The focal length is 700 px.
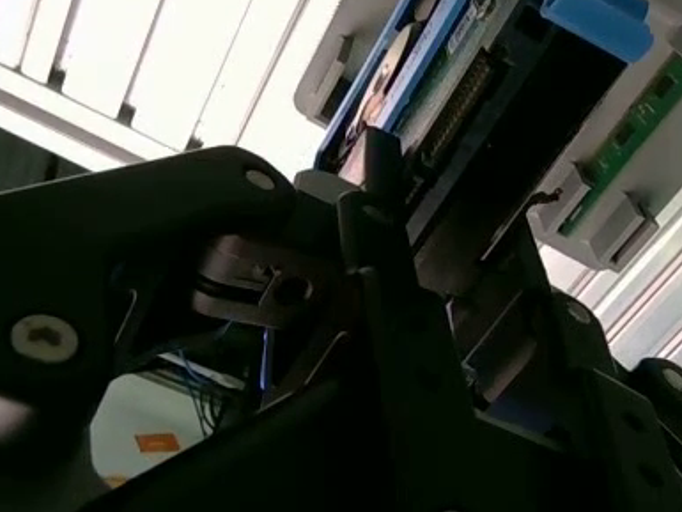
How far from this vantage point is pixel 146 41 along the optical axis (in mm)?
367

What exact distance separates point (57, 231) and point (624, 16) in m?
0.093

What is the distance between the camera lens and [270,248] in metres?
0.107

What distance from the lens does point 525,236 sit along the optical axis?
14.0 centimetres

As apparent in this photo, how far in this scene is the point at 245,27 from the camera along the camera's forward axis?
358mm

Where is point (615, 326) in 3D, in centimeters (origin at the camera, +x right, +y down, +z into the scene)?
(17.2, 4.4, 43.1)

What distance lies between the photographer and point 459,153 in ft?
0.437

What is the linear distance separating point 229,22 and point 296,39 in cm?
3.5

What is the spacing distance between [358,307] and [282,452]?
0.025m

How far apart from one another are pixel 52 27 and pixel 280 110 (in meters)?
0.124

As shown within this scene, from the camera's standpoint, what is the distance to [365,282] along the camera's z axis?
97mm

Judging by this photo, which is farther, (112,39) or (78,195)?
(112,39)

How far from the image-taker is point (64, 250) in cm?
8.3

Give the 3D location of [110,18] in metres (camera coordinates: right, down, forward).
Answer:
(-0.117, -0.121, 0.363)

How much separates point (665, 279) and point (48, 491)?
406 millimetres

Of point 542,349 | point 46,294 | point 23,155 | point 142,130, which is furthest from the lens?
point 23,155

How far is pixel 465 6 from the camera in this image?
0.524ft

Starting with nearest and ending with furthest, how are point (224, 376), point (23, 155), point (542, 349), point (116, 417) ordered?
point (542, 349) < point (224, 376) < point (23, 155) < point (116, 417)

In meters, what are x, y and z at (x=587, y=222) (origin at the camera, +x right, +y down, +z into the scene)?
(0.136, -0.019, 0.380)

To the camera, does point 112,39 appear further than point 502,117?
Yes

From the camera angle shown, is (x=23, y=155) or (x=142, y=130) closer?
(x=142, y=130)

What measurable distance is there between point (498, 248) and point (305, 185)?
0.138 feet

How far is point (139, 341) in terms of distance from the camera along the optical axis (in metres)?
0.101
